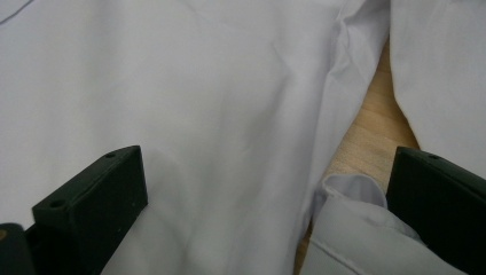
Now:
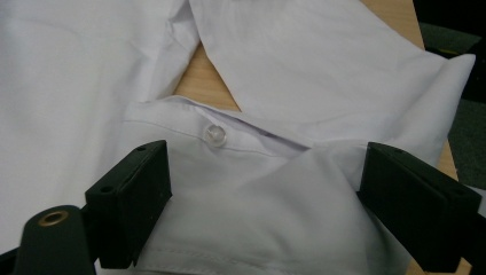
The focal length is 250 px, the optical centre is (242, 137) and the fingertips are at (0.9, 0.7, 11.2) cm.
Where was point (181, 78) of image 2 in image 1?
[349, 128]
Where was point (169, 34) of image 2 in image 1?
[344, 50]
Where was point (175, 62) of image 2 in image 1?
[348, 102]
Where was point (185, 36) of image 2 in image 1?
[363, 53]
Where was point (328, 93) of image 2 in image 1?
out of view
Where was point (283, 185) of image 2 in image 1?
out of view
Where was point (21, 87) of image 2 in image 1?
[118, 84]
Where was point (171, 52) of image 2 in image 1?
[343, 81]
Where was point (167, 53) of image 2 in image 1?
[338, 83]
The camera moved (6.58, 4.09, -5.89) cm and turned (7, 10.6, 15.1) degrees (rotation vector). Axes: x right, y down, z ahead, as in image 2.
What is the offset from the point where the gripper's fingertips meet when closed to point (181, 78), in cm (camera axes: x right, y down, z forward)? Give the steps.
In image 1: (349, 128)
Lens distortion: small
With the camera's turn undone = (349, 128) rotated by (-7, -10.6, -15.1) degrees = (296, 138)
Disparity in x = 296 - 181 = 115 px
Pixels from centre = 296 - 242 = 54 px
Depth = (focal length * move right - pixels from centre * move ahead) / disparity = (250 * 6.58 - 54 * (-5.89)) / 115 = (1645 - (-318.06)) / 115 = 1963.06 / 115 = 17.1 cm
Right of the camera = (x - centre x) * depth / focal length = (181 - 242) * 17.1 / 250 = -4.2 cm
Down from the camera = (y - centre y) * depth / focal length = (78 - 137) * 17.1 / 250 = -4.0 cm
From the fingertips = (right, down, depth) - fingertips = (-4.2, -4.0, 17.1) - (0.9, 0.7, 11.2) = (-5.1, -4.7, 5.9) cm
Between the fingers? no
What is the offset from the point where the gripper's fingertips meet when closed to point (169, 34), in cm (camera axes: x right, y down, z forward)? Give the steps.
In image 1: (344, 50)
Lens distortion: small
With the camera's turn undone = (344, 50) rotated by (-7, -10.6, -15.1) degrees = (271, 70)
Disparity in x = 271 - 169 = 102 px
Pixels from centre = 271 - 242 = 29 px
Depth = (focal length * move right - pixels from centre * move ahead) / disparity = (250 * 6.58 - 29 * (-5.89)) / 102 = (1645 - (-170.81)) / 102 = 1815.81 / 102 = 17.8 cm
Right of the camera = (x - centre x) * depth / focal length = (169 - 242) * 17.8 / 250 = -5.2 cm
Down from the camera = (y - centre y) * depth / focal length = (34 - 137) * 17.8 / 250 = -7.3 cm
From the fingertips = (right, down, depth) - fingertips = (-5.2, -7.3, 17.8) - (0.9, 0.7, 11.2) = (-6.1, -8.0, 6.6) cm
Between the fingers? no
